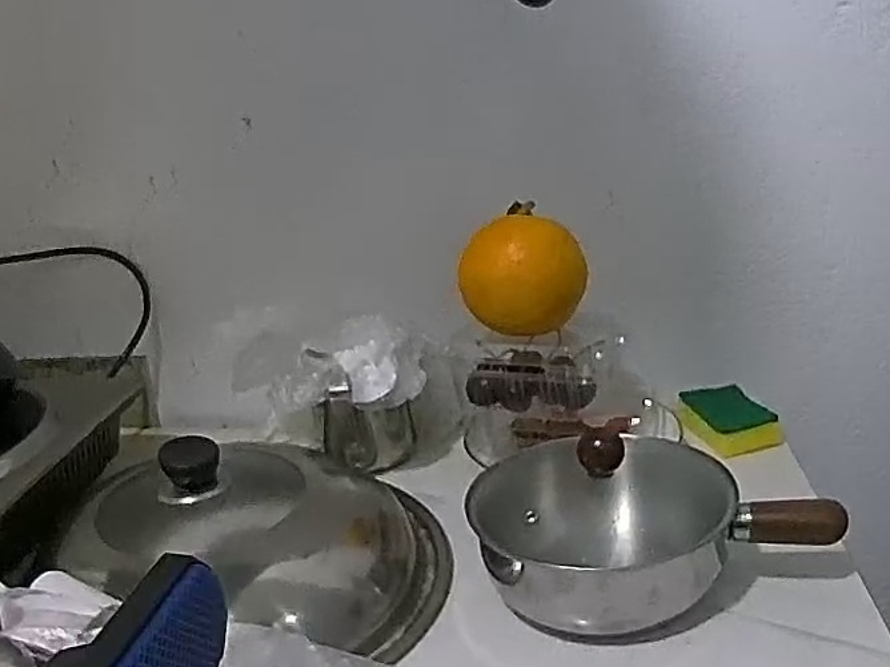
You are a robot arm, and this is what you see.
Input: Looking at this image, is the sponge placed to the right or the left of the large orange at <520, 272>?
1. right
2. left
Output: 1
Input: Looking at the gripper camera image, is the large orange at <520, 272> wider than 0.06 metres?
1. No
2. Yes
Output: 2
Input: Vertical direction only, in the image: which way is the sponge from the large orange at <520, 272>, up or down?
1. down
2. up
Output: 1
